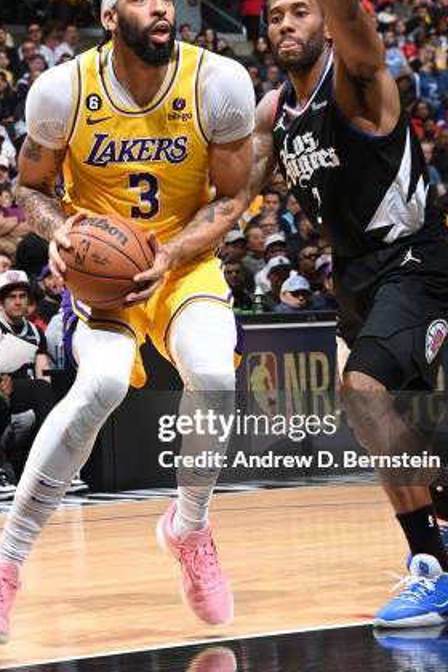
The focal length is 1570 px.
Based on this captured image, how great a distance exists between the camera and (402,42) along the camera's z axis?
22.2m

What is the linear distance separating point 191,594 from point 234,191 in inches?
55.4

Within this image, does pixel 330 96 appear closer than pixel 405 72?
Yes

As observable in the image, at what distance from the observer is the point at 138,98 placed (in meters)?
5.43

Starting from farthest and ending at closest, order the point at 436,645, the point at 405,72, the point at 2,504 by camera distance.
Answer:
the point at 405,72 > the point at 2,504 > the point at 436,645

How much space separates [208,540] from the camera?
5.54 m

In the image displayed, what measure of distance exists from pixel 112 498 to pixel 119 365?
495cm

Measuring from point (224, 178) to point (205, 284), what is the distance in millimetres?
385

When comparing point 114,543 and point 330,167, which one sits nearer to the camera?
point 330,167

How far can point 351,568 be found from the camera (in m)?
6.91

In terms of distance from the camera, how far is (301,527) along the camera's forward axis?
27.9 feet

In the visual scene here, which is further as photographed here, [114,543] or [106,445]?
[106,445]

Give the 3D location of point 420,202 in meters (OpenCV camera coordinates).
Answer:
(0.69, -0.47, 5.49)

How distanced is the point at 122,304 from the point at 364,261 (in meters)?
0.93

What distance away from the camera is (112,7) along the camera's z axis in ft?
17.8

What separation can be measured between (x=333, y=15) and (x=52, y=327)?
618 cm

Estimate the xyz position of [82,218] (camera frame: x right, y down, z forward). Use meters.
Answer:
(-0.47, -0.39, 5.21)

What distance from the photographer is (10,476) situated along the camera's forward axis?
10.1 m

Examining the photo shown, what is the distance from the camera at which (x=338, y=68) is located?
17.3 feet

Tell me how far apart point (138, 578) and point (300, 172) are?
220 centimetres

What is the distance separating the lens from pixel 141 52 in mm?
5332

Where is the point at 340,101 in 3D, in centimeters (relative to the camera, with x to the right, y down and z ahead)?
(40, -80, 533)

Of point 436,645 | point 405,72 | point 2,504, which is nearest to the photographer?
point 436,645
